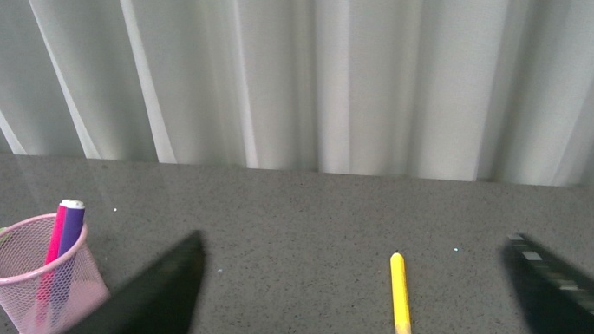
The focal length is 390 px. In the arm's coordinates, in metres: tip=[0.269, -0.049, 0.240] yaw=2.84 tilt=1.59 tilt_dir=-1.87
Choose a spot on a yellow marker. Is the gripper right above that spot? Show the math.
Yellow marker: pixel (398, 304)
Going straight down, the gripper lands: below the picture
Offset right in the picture ≈ 0.067 m
Offset up in the picture ≈ 0.227 m
Picture right, in the arm's axes = (cos(yaw), sin(yaw)) = (cos(2.84), sin(2.84)) = (-0.955, 0.297)
Picture up, in the arm's axes = (-sin(yaw), cos(yaw)) = (-0.297, -0.955)
Move = offset right × picture right + offset up × picture up = 0.067 × (-0.955, 0.297) + 0.227 × (-0.297, -0.955) = (-0.131, -0.197) m
Target = tip + move = (0.269, -0.049) + (-0.131, -0.197) = (0.138, -0.246) m
Distance to move = √((-0.131)² + (-0.197)²) = 0.237 m
Lined up (within 0.02 m)? 0.237 ≥ 0.02, so no
